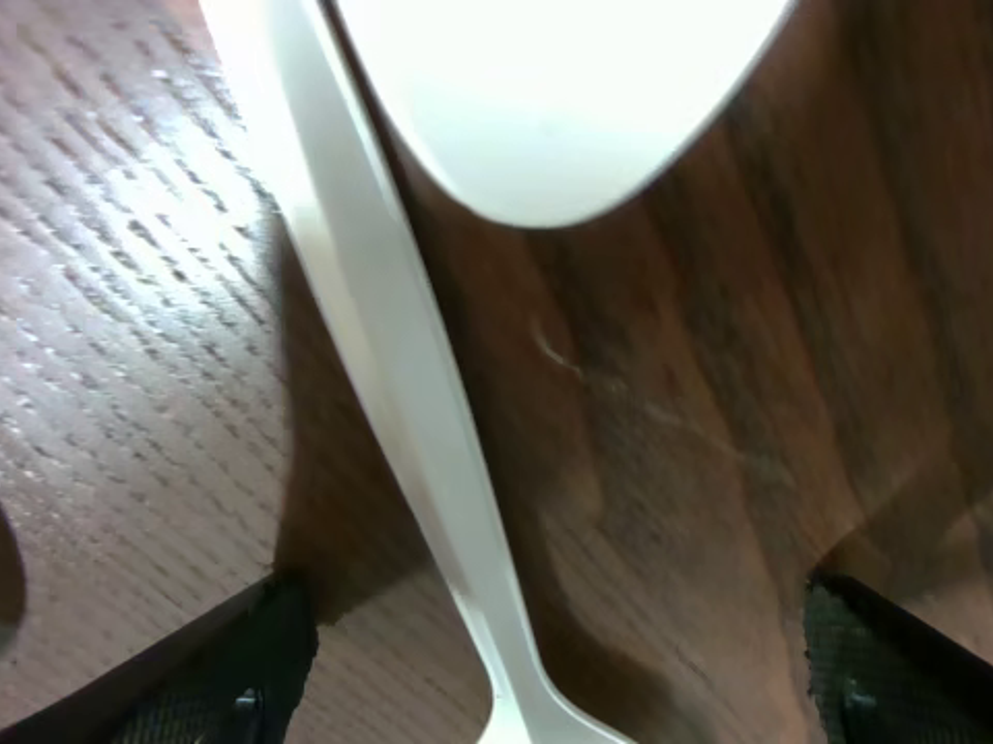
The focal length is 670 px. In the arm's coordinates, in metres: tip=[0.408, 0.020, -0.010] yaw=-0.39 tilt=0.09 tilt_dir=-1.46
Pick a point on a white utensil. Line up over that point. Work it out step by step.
White utensil: at (309, 127)
Where the gripper would land: (543, 596)
Error right in the image ≈ -0.023 m
Error up in the image ≈ 0.065 m
Image right, in the arm's axes = (cos(yaw), sin(yaw)) = (cos(-0.39), sin(-0.39)) = (0.925, -0.380)
Image up, in the arm's axes = (-sin(yaw), cos(yaw)) = (0.380, 0.925)
Move = error right * image right + error up * image up = -0.023 * (0.925, -0.380) + 0.065 * (0.380, 0.925) = (0.003, 0.069) m
New position = tip + move = (0.408, 0.020) + (0.003, 0.069) = (0.411, 0.089) m
Distance to move = sqrt(0.003^2 + 0.069^2) = 0.069 m
Already lined up (within 0.02 m)? 0.069 >= 0.02, so no
